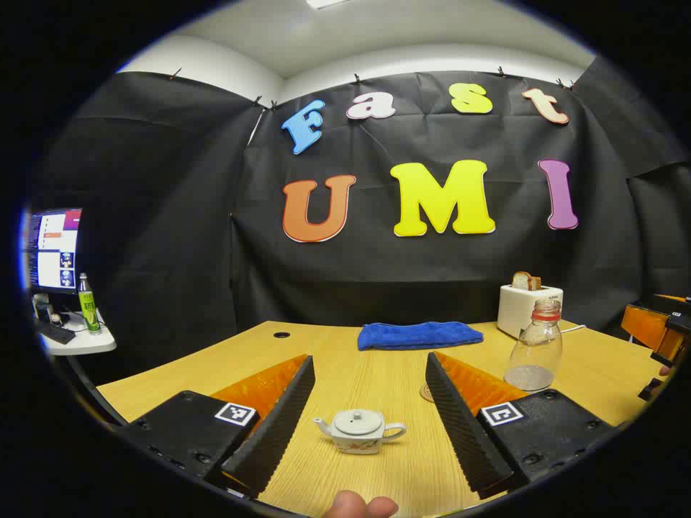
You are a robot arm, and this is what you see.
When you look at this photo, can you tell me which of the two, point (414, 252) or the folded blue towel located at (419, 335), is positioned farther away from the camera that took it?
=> Point (414, 252).
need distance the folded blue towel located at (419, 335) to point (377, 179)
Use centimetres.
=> 58.5 centimetres.
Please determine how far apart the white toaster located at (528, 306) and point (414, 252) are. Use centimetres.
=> 38.5 centimetres.
